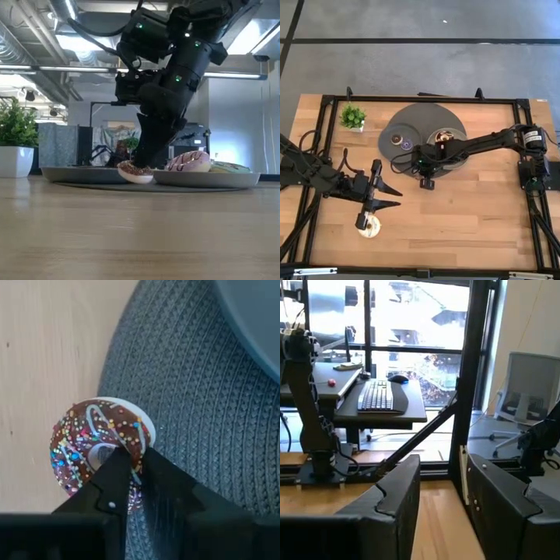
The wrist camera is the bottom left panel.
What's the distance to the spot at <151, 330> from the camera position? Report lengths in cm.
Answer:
13.8
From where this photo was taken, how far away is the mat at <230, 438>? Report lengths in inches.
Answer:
5.4
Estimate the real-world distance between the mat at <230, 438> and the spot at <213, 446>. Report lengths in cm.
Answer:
0.9
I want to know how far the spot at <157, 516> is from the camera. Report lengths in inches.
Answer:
3.2
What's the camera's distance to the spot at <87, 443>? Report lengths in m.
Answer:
0.106
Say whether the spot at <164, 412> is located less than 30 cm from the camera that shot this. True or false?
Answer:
true
